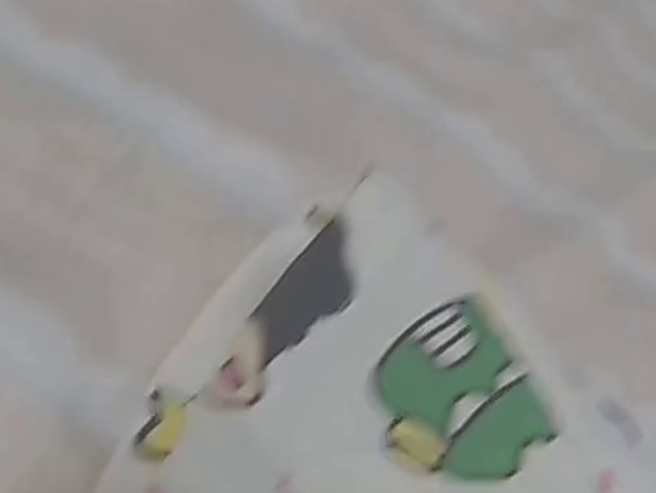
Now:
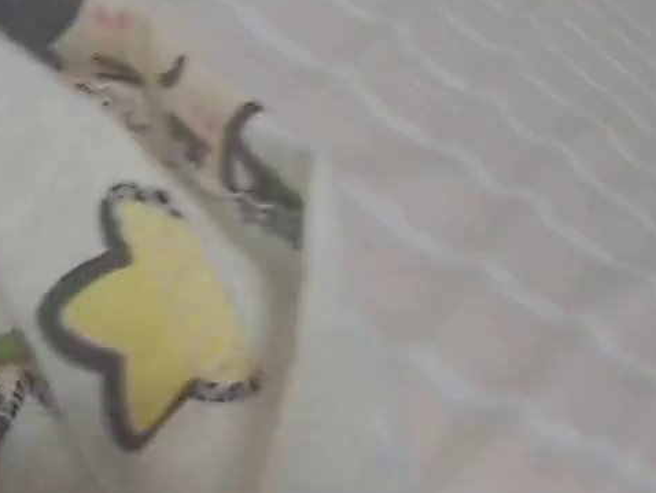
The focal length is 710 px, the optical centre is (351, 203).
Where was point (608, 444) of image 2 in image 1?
out of view
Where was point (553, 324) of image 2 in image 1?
[632, 149]
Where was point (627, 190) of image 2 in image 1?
out of view
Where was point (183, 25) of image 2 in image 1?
out of view
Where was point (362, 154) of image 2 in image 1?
out of view
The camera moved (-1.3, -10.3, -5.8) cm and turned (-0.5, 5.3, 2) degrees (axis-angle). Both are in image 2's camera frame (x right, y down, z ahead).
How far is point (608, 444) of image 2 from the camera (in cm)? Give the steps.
In image 1: out of view, so can't triangulate
Depth by eye ~ 37.4 cm
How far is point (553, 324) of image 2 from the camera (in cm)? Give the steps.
In image 1: (632, 149)
Lens distortion: too large to triangulate
Depth by eye ~ 39.8 cm
